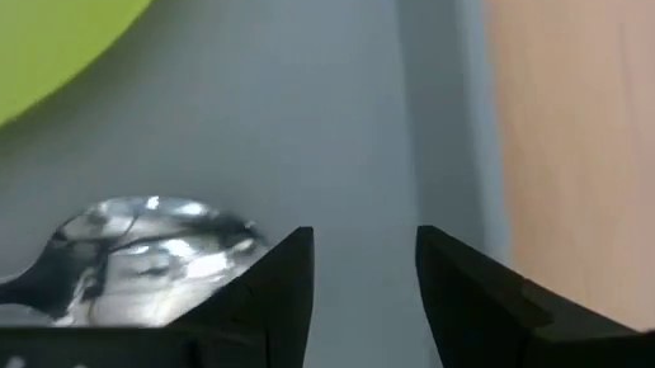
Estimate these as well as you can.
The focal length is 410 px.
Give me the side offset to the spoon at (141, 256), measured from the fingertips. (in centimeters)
Something like 6.2 centimeters to the left.
